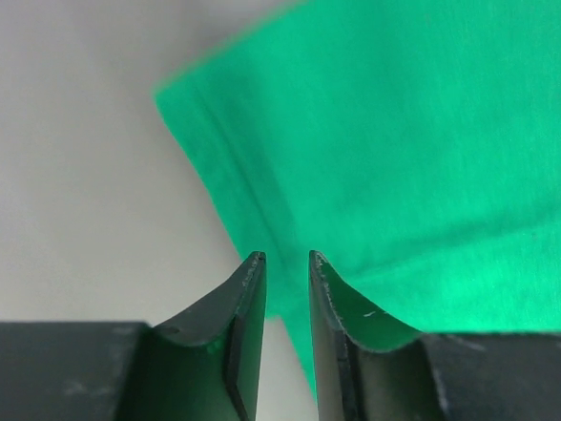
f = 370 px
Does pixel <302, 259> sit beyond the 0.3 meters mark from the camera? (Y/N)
N
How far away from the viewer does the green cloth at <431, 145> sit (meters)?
The green cloth at <431, 145> sits about 0.155 meters away.
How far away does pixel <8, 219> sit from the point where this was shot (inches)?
Close to 9.0 inches.
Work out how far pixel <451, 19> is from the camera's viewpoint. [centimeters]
Approximately 13.7 centimeters.
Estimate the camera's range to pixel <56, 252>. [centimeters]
Maybe 23.0 centimeters.
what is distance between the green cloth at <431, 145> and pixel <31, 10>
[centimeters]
Around 19.4 centimeters, point to point.
